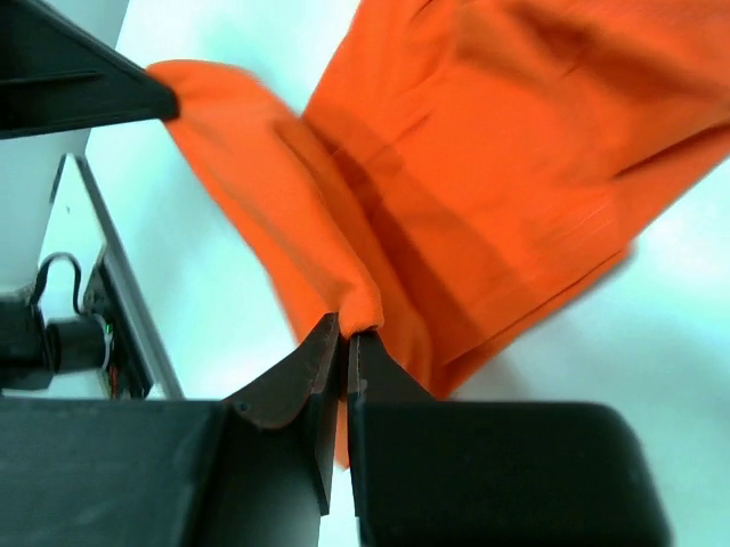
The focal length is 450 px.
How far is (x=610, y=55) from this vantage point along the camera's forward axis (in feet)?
0.597

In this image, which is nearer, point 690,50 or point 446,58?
point 690,50

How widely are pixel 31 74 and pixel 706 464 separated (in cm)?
35.4

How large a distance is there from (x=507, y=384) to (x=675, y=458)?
2.81 inches

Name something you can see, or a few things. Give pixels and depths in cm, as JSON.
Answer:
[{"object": "cloth", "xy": [478, 195], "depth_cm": 22.4}]

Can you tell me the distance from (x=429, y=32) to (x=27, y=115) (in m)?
0.218

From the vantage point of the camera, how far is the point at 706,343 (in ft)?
0.550

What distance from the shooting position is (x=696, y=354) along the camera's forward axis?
16.9 centimetres

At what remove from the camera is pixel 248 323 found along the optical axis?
0.356 m

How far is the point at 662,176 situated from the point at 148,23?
52.4 centimetres

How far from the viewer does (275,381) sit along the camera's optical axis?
91mm

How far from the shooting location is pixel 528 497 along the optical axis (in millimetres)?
30

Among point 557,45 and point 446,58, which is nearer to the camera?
point 557,45

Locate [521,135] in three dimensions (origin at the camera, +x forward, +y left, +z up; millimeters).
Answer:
(210, -74, 69)

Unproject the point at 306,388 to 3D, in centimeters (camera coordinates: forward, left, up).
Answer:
(8.8, 1.2, -2.1)

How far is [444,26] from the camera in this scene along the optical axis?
0.233 meters

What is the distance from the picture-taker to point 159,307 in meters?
0.459

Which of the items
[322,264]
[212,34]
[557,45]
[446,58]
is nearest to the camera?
[322,264]
